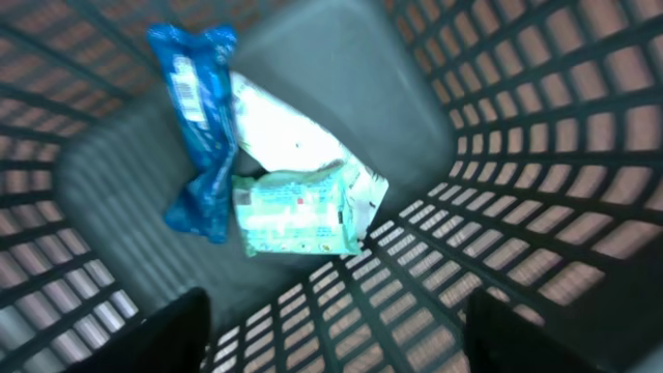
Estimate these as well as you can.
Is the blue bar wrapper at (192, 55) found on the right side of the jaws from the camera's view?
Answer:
no
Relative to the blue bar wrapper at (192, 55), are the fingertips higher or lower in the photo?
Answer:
lower
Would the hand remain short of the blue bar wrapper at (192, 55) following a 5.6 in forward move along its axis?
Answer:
yes
